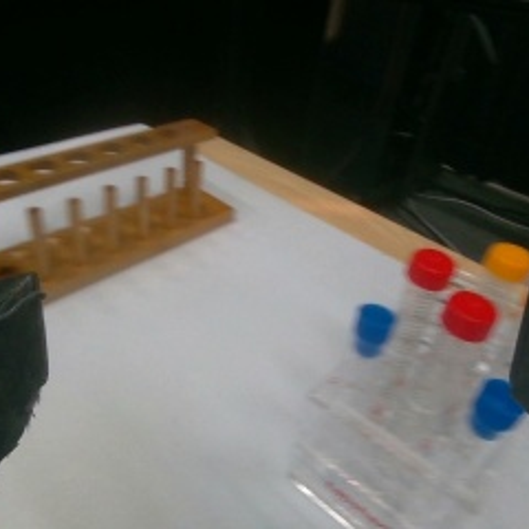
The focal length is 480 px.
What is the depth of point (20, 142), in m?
1.11
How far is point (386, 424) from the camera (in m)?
0.21
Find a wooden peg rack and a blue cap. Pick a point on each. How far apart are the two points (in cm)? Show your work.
Wooden peg rack: pixel (76, 254), depth ≈ 37.3 cm
Blue cap: pixel (497, 408), depth ≈ 16.8 cm
Gap across the image ≈ 22.1 cm
Depth gap = 37.3 - 16.8 = 20.5 cm
Total distance = √(gap across the image² + depth gap²) = √(22.1² + 20.5²) = 30.1 cm
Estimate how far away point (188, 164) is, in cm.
45.7
